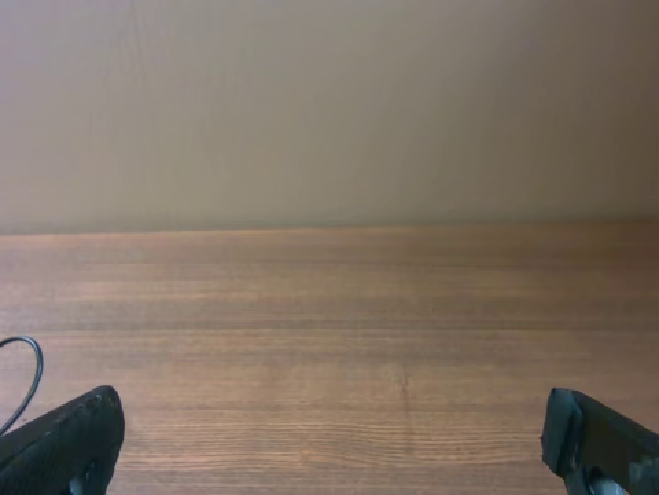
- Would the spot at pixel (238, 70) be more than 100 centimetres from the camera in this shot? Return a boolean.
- false
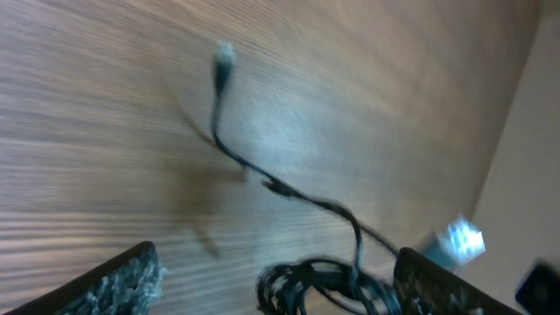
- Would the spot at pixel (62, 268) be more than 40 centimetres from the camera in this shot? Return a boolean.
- false
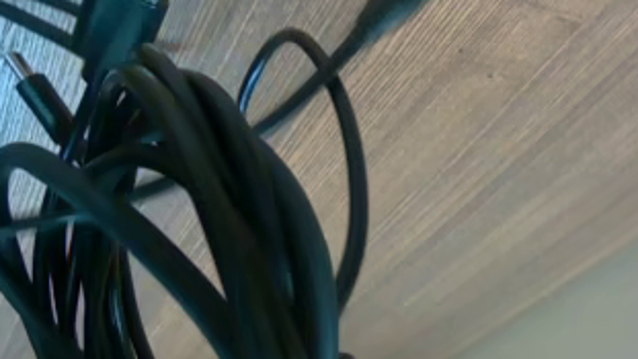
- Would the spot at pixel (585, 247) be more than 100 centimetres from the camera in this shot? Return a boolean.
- false
